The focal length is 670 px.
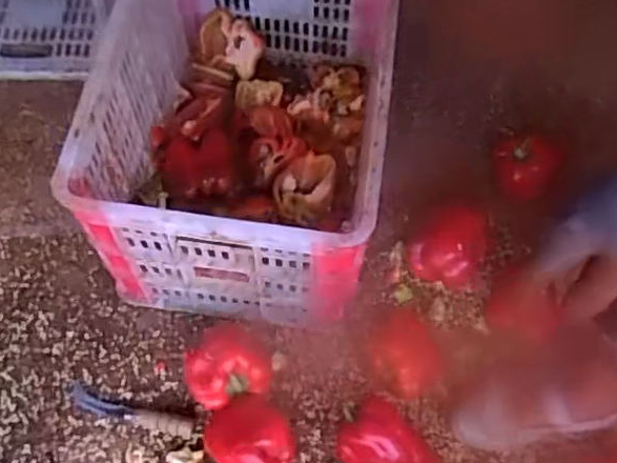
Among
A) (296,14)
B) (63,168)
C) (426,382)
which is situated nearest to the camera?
(63,168)

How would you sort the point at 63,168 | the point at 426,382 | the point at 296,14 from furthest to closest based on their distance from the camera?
the point at 296,14 → the point at 426,382 → the point at 63,168

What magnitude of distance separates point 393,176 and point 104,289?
487 mm

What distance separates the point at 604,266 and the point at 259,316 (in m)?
0.60

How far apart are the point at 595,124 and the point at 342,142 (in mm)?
497

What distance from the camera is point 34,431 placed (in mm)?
913

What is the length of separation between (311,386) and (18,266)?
1.575 ft

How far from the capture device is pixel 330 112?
1.14 meters

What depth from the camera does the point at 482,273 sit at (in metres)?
1.01

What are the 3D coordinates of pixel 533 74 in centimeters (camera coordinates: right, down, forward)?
(42.5, -29.5, 125.6)

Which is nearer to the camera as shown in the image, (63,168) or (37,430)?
(63,168)

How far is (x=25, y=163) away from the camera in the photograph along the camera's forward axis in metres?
1.11

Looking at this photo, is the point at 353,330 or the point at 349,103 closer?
the point at 353,330

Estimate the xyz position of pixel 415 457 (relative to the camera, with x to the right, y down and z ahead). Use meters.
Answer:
(0.133, 0.279, 0.820)

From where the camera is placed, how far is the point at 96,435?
2.986ft

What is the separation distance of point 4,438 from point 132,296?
0.821ft

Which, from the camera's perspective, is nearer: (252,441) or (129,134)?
(252,441)

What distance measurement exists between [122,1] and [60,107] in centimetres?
34.5

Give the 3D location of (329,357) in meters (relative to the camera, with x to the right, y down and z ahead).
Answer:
(0.032, 0.186, 0.983)

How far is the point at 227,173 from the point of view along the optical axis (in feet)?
3.17

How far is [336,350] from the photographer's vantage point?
986 mm

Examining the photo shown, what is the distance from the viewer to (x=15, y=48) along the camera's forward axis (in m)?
1.22

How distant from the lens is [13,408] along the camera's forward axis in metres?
0.93
